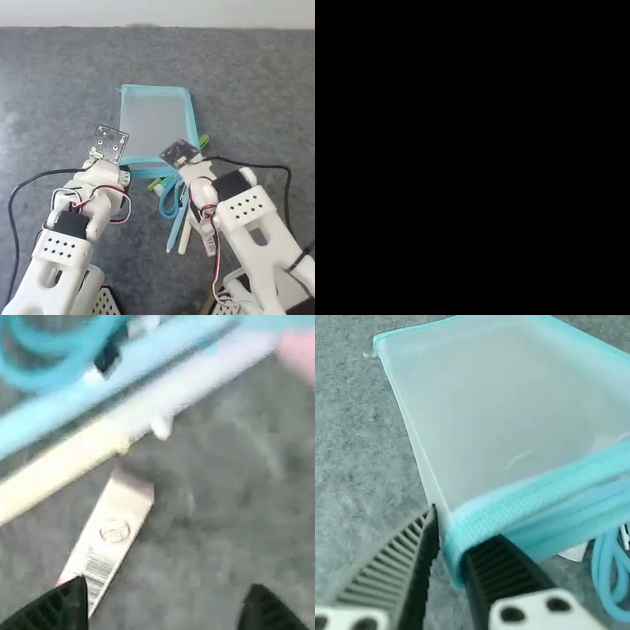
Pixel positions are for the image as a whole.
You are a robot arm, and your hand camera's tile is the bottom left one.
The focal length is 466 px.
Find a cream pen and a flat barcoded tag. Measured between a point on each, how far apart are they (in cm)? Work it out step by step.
Cream pen: pixel (40, 486), depth: about 15.7 cm
Flat barcoded tag: pixel (103, 540), depth: about 16.5 cm
Gap in the image plane: about 2.8 cm
Depth gap = 16.5 - 15.7 = 0.8 cm
Distance = sqrt(gap in the image plane^2 + depth gap^2) = sqrt(2.8^2 + 0.8^2) = 2.9 cm
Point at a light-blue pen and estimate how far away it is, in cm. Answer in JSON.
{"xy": [68, 408], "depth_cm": 14.9}
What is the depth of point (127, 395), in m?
0.15
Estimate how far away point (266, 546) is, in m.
0.17
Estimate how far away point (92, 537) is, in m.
0.17
